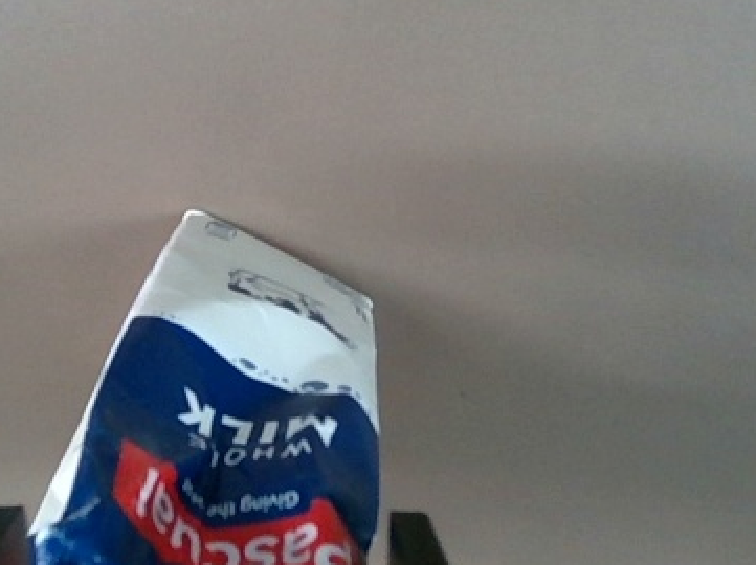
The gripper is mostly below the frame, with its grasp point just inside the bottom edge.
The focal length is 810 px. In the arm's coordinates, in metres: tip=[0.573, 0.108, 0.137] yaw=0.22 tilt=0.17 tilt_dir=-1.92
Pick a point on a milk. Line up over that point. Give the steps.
Milk: pixel (231, 448)
Spot straight below the gripper: (268, 318)
Gap right in the picture ≈ 0.004 m
Gap up in the picture ≈ 0.022 m, after correcting for the viewing angle (in raw pixels, the point is below the landing spot)
Picture right, in the arm's axes = (cos(yaw), sin(yaw)) = (cos(0.22), sin(0.22)) = (0.976, 0.218)
Picture up, in the arm's axes = (-sin(yaw), cos(yaw)) = (-0.218, 0.976)
Move = gap right × picture right + gap up × picture up = 0.004 × (0.976, 0.218) + 0.022 × (-0.218, 0.976) = (-0.001, 0.022) m
New position = tip + move = (0.573, 0.108) + (-0.001, 0.022) = (0.572, 0.130) m
Length of the move = √((-0.001)² + 0.022²) = 0.022 m
Lined up already (within 0.02 m)? 0.022 ≥ 0.02, so no
